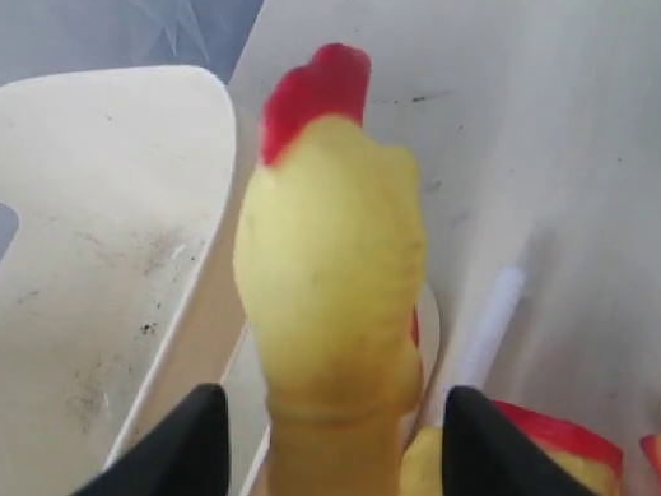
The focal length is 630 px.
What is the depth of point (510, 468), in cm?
8.6
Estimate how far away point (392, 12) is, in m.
0.39
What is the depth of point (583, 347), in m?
0.24
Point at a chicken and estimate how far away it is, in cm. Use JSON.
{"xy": [330, 236], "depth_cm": 10.5}
